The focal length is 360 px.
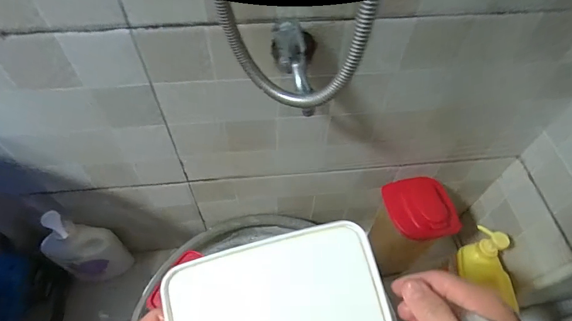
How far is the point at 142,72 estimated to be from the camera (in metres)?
0.411

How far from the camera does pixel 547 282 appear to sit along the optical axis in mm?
620

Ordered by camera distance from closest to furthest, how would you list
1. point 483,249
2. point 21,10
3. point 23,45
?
point 21,10 → point 23,45 → point 483,249

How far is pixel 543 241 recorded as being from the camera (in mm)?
615

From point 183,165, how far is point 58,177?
20.3cm

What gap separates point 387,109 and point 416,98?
0.141 feet

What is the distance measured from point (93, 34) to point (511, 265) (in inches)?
31.24

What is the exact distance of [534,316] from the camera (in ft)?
2.611

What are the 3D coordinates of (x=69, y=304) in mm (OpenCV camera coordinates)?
(-457, 303, 753)

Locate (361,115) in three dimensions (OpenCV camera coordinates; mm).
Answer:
(109, -65, 517)

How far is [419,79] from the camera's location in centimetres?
48.3

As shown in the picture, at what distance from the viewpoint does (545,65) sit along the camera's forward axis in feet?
1.596

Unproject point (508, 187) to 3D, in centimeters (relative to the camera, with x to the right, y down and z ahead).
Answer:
(43.1, 5.3, 69.0)

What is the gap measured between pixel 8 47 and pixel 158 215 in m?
0.387

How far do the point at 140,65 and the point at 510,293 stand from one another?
63.3 centimetres

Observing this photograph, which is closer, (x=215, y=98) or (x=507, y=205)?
(x=215, y=98)

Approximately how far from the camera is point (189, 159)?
1.825 ft

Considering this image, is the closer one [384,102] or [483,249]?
[384,102]

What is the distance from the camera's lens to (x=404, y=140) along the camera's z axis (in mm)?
587

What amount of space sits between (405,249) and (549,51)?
0.427 m

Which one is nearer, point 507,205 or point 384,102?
point 384,102

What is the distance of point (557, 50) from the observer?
468 mm

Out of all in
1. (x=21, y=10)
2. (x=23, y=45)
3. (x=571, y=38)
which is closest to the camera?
(x=21, y=10)
